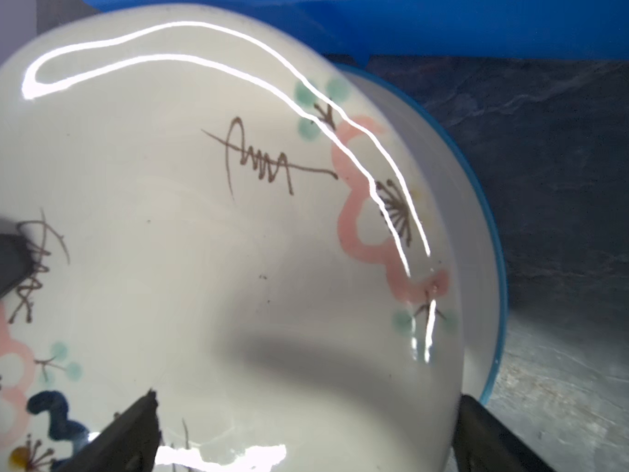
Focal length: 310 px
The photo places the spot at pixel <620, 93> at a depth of 122 mm.
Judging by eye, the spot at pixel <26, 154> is 115 mm from the camera.
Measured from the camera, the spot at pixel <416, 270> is 88 mm away.
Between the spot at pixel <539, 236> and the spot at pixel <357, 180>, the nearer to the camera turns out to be the spot at pixel <357, 180>.
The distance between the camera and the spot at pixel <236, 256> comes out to 116 mm.
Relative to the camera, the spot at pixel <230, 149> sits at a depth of 108 mm.
